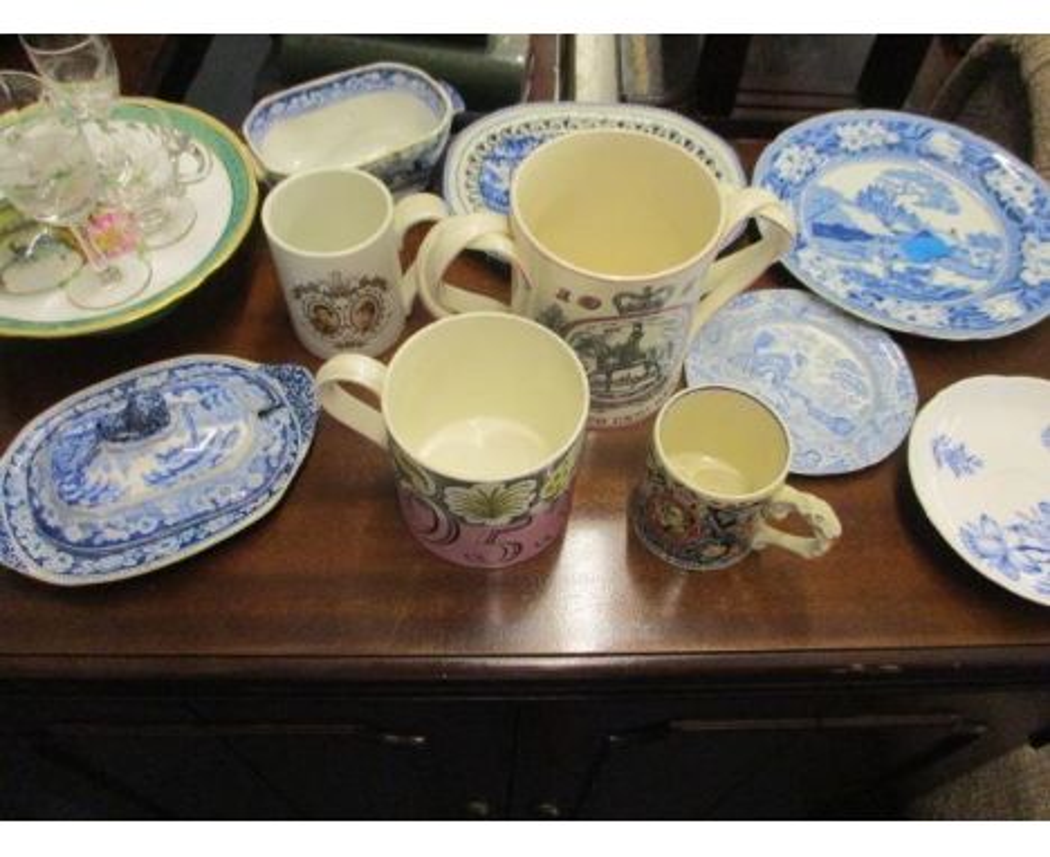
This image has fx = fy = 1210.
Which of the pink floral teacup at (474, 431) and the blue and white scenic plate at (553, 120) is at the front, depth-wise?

pink floral teacup

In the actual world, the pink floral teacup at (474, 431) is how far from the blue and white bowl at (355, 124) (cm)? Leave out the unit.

24.5

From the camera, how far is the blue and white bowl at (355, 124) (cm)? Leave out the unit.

76.2

